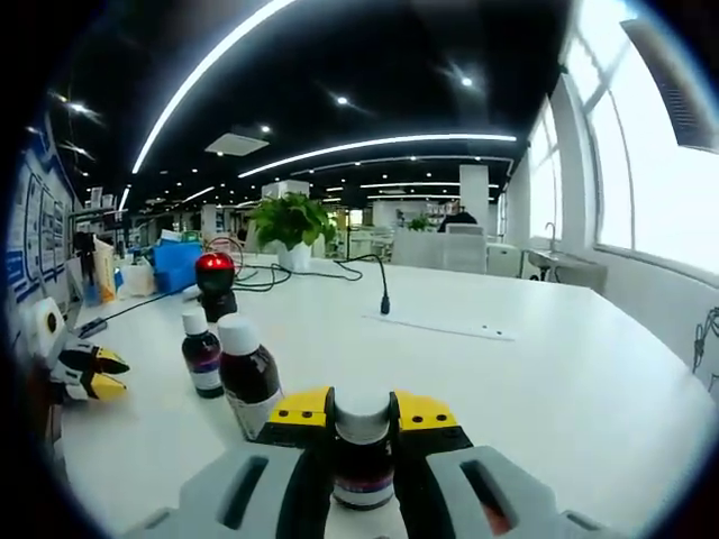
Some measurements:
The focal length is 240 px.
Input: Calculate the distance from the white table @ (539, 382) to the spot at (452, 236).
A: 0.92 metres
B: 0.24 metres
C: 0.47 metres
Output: A
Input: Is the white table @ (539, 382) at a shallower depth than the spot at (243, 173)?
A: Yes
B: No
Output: A
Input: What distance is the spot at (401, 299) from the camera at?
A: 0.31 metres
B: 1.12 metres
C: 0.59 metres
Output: C
